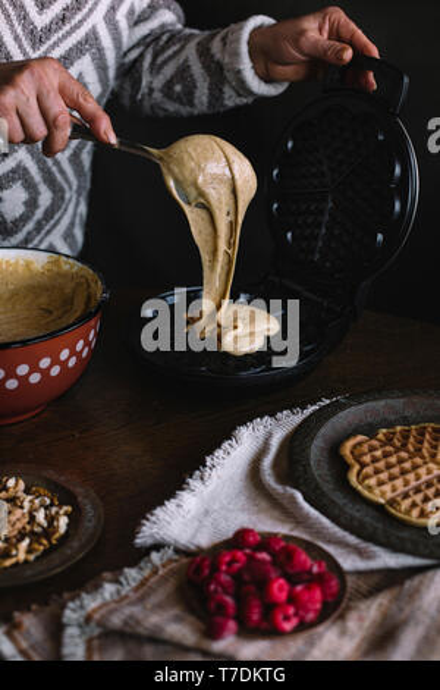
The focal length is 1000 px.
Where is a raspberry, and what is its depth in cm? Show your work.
Position in the image: (307, 601)
Opposite edges: (304, 585), (311, 621)
Size in the image = √((311 - 304)² + (621 - 585)²) = 37 px
Physical size ≈ 2.7 cm
Depth = focal length · physical size / size in the image = 1000 · 2.7 / 37 = 73.0 cm
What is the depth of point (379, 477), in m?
0.919
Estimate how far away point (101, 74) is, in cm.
141.9
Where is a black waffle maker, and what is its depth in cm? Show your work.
Position in the image: (321, 223)
Opposite edges: (236, 385), (401, 74)
Size in the image = √((401 - 236)² + (385 - 74)²) = 352 px
Physical size ≈ 42.1 cm
Depth = focal length · physical size / size in the image = 1000 · 42.1 / 352 = 119.6 cm
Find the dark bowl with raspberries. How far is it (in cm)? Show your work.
Position in the image: (266, 585)
Opposite edges: (188, 586), (346, 585)
Size in the image = √((346 - 188)² + (586 - 585)²) = 158 px
Physical size ≈ 11.9 cm
Depth = focal length · physical size / size in the image = 1000 · 11.9 / 158 = 75.3 cm
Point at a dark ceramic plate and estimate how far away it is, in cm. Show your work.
Position in the image: (316, 555)
Opposite edges: (184, 587), (346, 583)
Size in the image = √((346 - 184)² + (587 - 583)²) = 162 px
Physical size ≈ 12.3 cm
Depth = focal length · physical size / size in the image = 1000 · 12.3 / 162 = 75.9 cm
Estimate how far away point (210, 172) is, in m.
1.110
